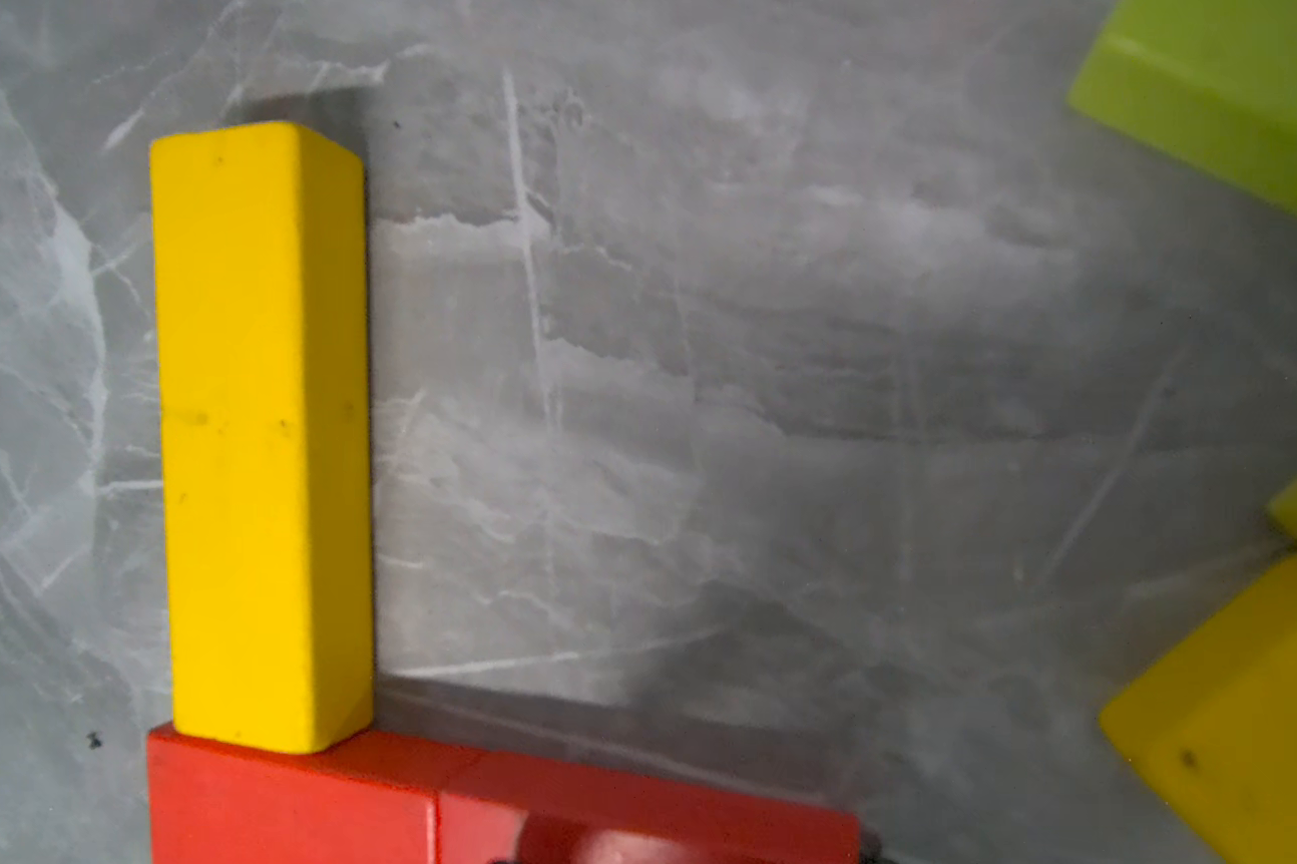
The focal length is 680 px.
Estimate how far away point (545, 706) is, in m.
0.110
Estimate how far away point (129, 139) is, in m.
0.126
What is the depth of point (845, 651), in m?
0.096
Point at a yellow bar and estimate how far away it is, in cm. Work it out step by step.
Position in the image: (264, 437)
Opposite edges: (162, 442), (370, 435)
Size in the image = sqrt((370 - 162)^2 + (442 - 435)^2) = 208 px
Physical size: about 3.3 cm
Depth = focal length * physical size / size in the image = 680 * 3.3 / 208 = 10.8 cm
